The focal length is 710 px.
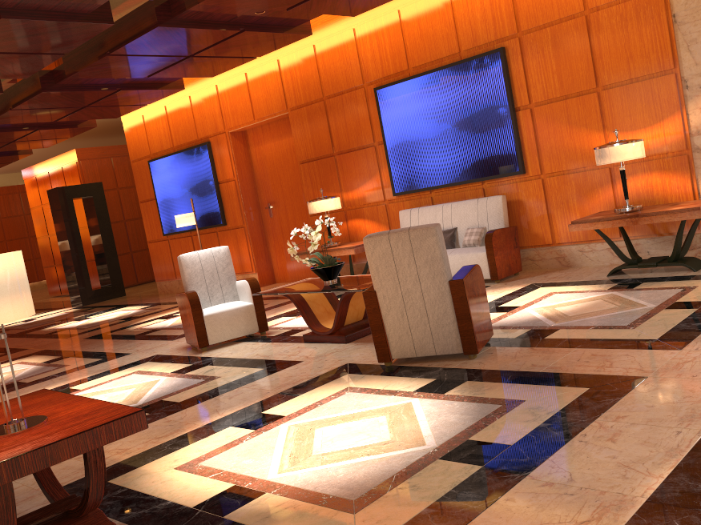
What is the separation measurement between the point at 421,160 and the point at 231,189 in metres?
4.14

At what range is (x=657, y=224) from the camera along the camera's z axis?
7167 mm

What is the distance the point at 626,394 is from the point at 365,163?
6.60 meters

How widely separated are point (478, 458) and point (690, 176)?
4.93m

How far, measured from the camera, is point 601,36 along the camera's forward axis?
7.18 m

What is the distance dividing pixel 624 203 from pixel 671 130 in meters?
0.88

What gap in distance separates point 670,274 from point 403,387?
3327 mm

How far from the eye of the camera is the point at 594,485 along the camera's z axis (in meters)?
2.69

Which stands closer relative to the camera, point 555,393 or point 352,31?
point 555,393

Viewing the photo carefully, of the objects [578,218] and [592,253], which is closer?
[578,218]

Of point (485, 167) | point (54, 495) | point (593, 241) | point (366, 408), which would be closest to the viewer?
point (54, 495)

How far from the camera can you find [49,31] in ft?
22.1

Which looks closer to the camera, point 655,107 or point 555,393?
point 555,393

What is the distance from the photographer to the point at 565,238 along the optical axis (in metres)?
7.91

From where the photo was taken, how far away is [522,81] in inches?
310

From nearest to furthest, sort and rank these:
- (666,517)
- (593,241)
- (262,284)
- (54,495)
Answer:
(666,517), (54,495), (593,241), (262,284)

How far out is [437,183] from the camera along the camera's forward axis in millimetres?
8908

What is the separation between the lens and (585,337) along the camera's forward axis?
4835 mm

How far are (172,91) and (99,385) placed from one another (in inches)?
227

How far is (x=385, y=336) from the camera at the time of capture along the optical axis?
16.3 ft

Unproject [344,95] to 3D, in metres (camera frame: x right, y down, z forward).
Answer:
(-0.08, -2.31, 9.77)

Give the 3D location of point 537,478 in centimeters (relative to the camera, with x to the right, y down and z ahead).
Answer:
(75, 86, 284)

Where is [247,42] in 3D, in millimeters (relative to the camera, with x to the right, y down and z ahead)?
(-1232, -2654, 8511)
